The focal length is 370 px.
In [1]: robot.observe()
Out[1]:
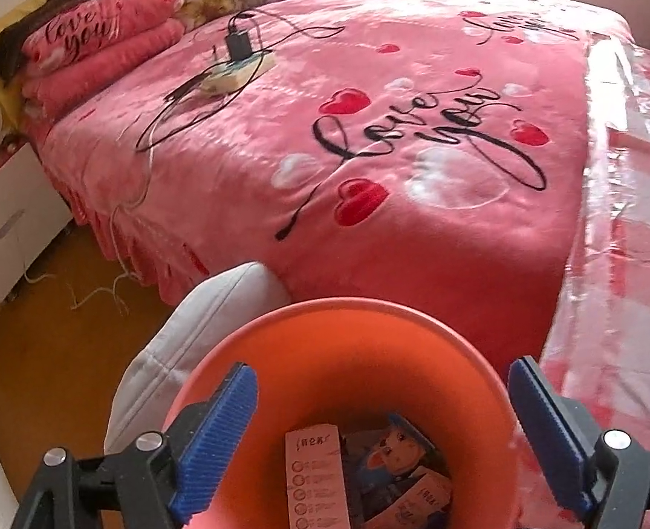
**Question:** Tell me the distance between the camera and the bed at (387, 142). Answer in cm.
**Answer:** The depth is 40.2 centimeters.

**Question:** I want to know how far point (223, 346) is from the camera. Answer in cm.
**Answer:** About 23.1 centimeters.

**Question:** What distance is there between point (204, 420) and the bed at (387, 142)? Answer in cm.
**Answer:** Straight line: 37.7 centimeters.

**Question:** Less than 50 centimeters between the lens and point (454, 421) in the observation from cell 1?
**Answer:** Yes

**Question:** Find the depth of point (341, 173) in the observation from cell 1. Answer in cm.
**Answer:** That's 37.4 centimeters.

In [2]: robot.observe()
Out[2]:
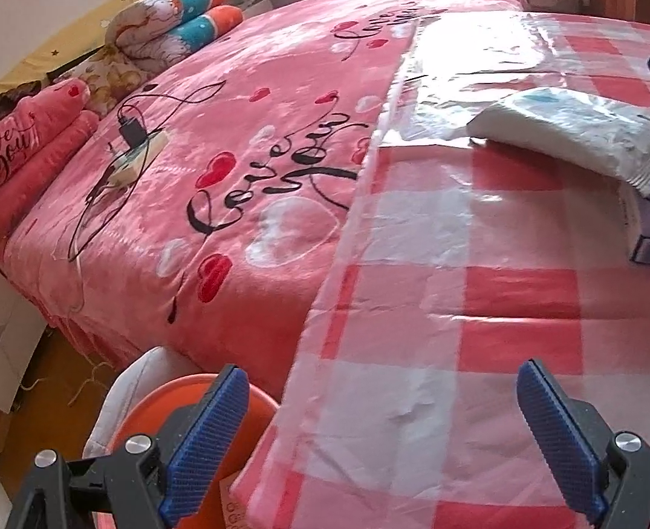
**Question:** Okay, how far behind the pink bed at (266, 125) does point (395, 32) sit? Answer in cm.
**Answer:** That's about 9.8 centimeters.

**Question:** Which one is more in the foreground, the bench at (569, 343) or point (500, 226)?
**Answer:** the bench at (569, 343)

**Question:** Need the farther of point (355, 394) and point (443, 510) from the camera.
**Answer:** Point (355, 394), I'd say.

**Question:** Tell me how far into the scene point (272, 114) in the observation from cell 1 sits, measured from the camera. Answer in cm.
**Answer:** About 52.9 centimeters.

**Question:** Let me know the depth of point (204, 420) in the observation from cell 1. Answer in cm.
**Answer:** The depth is 8.6 centimeters.

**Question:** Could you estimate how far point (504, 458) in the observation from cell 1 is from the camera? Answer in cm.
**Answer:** About 17.6 centimeters from the camera.

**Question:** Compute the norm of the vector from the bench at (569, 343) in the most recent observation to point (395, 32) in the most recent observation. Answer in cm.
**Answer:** Roughly 80.2 centimeters.

